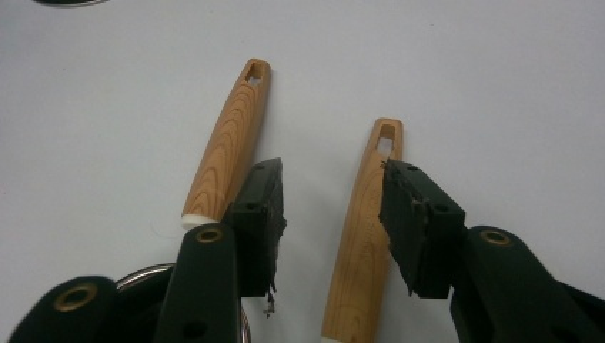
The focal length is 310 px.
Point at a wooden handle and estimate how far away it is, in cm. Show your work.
Pixel: (223, 167)
Edges: (211, 133), (252, 150)
Apparent size = √((252 − 211)² + (150 − 133)²) = 44 px
Real size ≈ 2.4 cm
Depth = focal length × real size ÷ apparent size = 310 × 2.4 ÷ 44 = 16.9 cm
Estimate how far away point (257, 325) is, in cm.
14.4
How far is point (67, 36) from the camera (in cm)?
25.3
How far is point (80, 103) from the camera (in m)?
0.216
